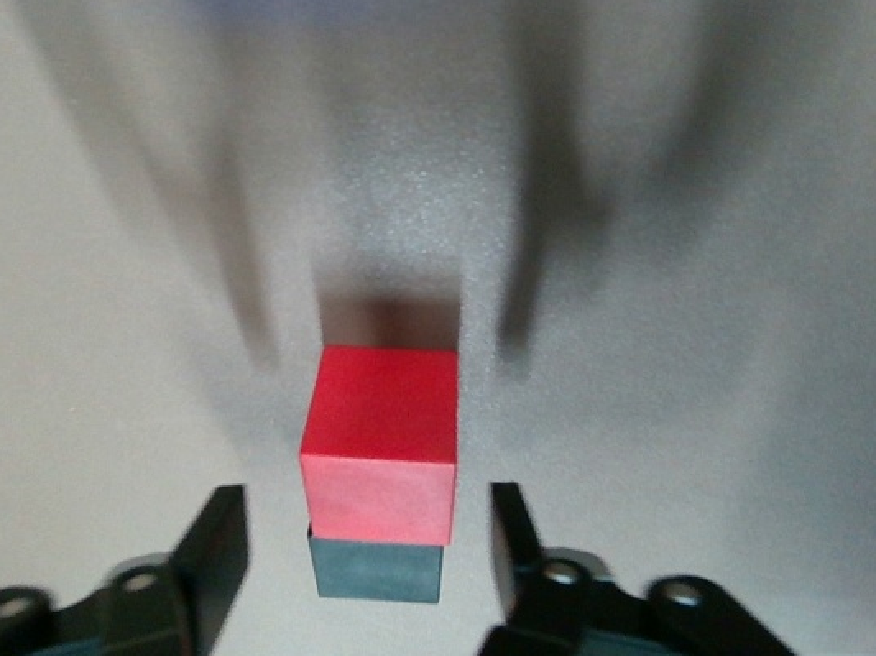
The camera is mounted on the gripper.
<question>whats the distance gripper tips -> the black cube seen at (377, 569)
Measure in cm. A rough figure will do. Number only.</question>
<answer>2</answer>
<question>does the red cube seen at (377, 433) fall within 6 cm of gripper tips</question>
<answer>Yes.</answer>
